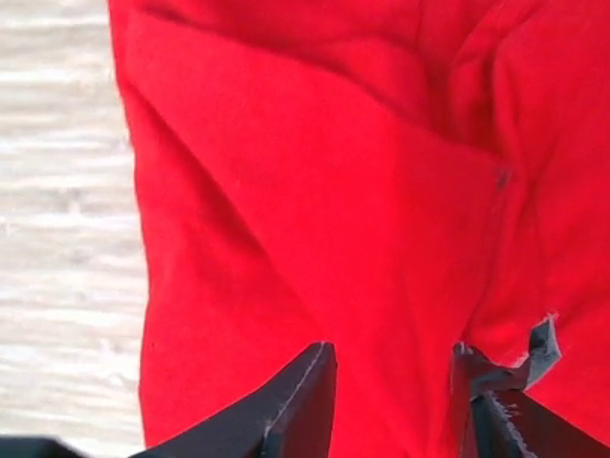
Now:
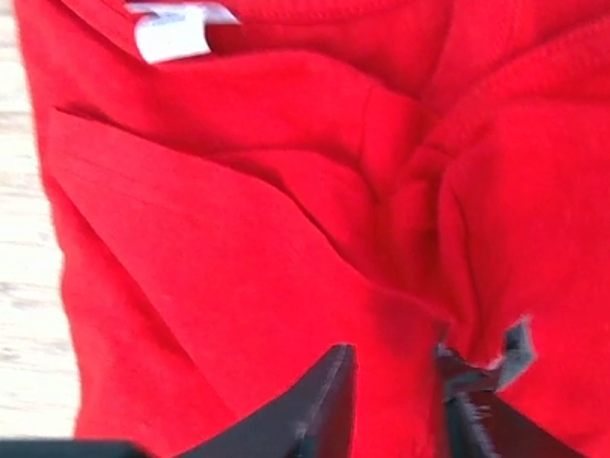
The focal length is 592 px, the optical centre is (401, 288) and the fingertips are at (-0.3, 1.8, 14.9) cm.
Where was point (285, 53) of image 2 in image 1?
out of view
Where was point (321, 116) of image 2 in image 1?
[382, 7]
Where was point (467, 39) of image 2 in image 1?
out of view
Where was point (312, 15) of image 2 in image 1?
out of view
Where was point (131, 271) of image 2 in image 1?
[202, 160]
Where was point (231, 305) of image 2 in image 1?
[296, 186]
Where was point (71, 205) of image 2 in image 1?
[145, 102]
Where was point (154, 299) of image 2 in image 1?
[224, 184]
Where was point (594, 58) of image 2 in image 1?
out of view
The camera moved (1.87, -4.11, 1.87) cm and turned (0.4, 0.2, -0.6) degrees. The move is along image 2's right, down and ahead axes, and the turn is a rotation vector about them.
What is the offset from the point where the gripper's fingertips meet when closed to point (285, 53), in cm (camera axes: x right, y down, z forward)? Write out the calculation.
Same point in image 1: out of view, so can't triangulate
Depth ~ 18.0 cm
Right of the camera = (x - centre x) * depth / focal length = (285 - 401) * 18.0 / 592 = -3.5 cm
Down from the camera = (y - centre y) * depth / focal length = (53 - 288) * 18.0 / 592 = -7.1 cm
Offset = (right, down, depth) - fingertips = (-3.5, -7.1, 18.0) - (-0.3, 1.8, 14.9) = (-3.2, -8.9, 3.1) cm
Between the fingers? no
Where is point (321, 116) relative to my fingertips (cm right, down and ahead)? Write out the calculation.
Same point in image 1: (382, 7)
Lens distortion: small
Without the rotation = (382, 7) rotated by (-0.4, -0.2, 0.6) degrees = (383, 12)
Disparity in y = 12 - 116 = -104 px
Pixels from centre = 12 - 288 = -276 px
Depth = (focal length * move down - pixels from centre * move ahead) / disparity = (592 * (-4.11) - (-276) * 1.87) / (-104) = (-2433.12 - (-516.12)) / (-104) = -1917 / (-104) = 18.4 cm
Right of the camera = (x - centre x) * depth / focal length = (321 - 401) * 18.4 / 592 = -2.5 cm
Down from the camera = (y - centre y) * depth / focal length = (116 - 288) * 18.4 / 592 = -5.3 cm
Offset = (right, down, depth) - fingertips = (-2.5, -5.3, 18.4) - (-0.3, 1.8, 14.9) = (-2.2, -7.1, 3.5) cm
Between the fingers? no
